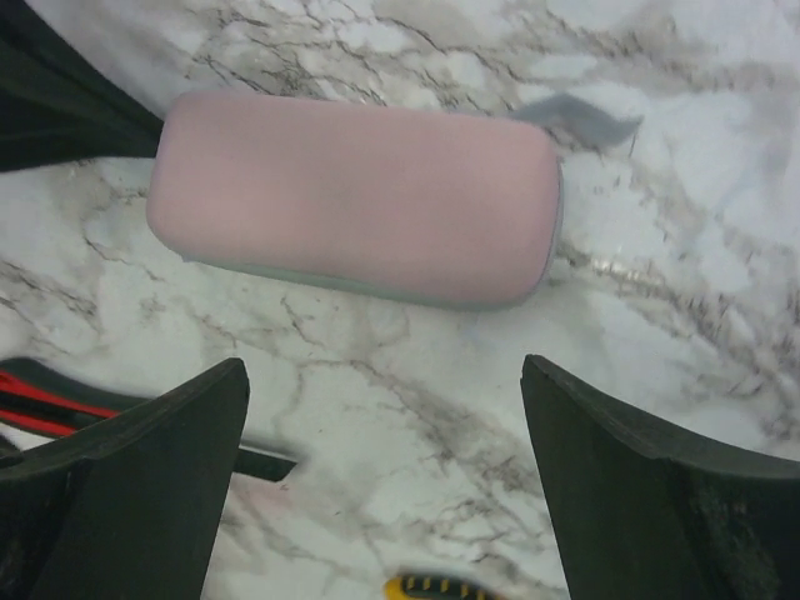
- distance, fingertips to the red-and-black utility knife (centimetres): 25.2
